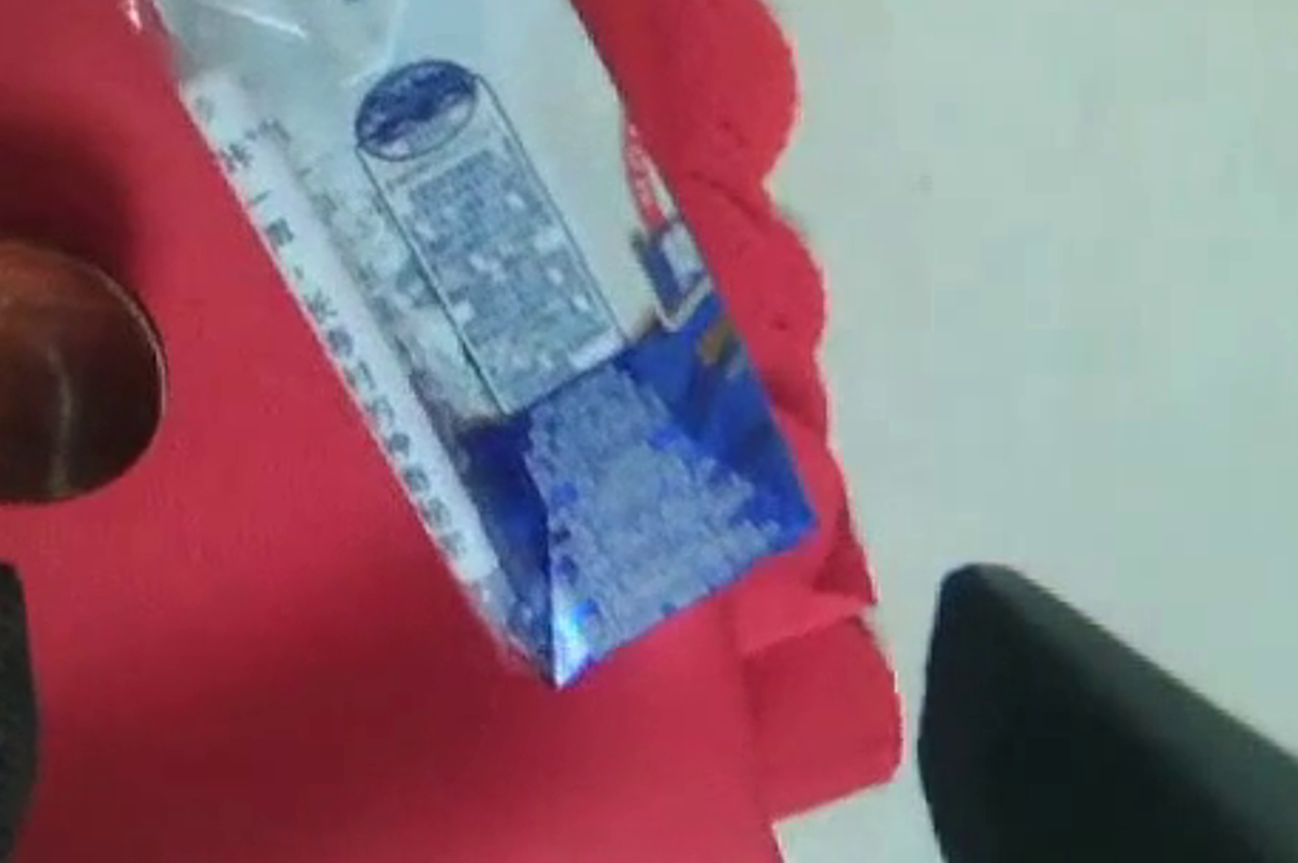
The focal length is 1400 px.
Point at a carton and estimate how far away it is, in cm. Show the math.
Location: (481, 248)
Edges: (323, 351), (653, 161)
Size in pixels = sqrt((653 - 323)^2 + (351 - 161)^2) = 381 px
Physical size ≈ 5.0 cm
Distance from the camera = focal length * physical size / size in pixels = 1400 * 5.0 / 381 = 18.4 cm
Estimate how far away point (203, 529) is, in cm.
21.5
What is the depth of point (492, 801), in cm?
22.5
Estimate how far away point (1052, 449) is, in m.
0.247
